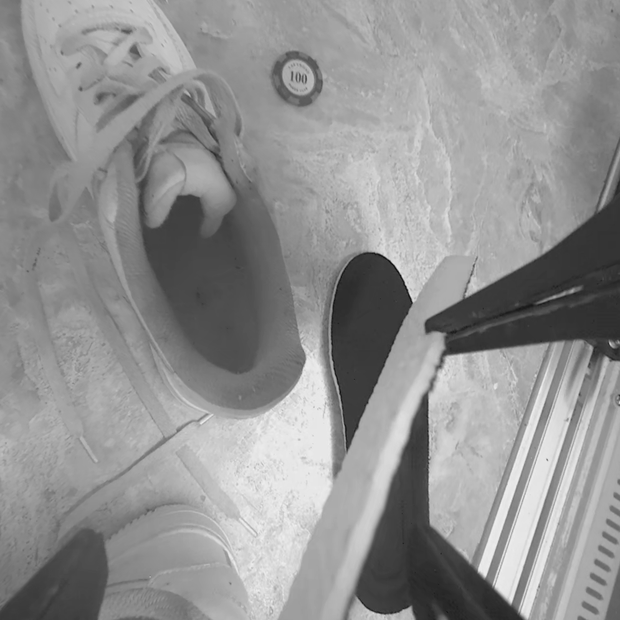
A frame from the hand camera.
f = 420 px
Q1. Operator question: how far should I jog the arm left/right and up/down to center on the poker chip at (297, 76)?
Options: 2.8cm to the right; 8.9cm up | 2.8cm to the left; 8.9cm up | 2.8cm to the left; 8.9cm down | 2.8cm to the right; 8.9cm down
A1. 2.8cm to the right; 8.9cm up

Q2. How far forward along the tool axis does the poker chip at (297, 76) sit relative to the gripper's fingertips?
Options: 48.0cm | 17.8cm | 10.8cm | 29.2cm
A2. 29.2cm

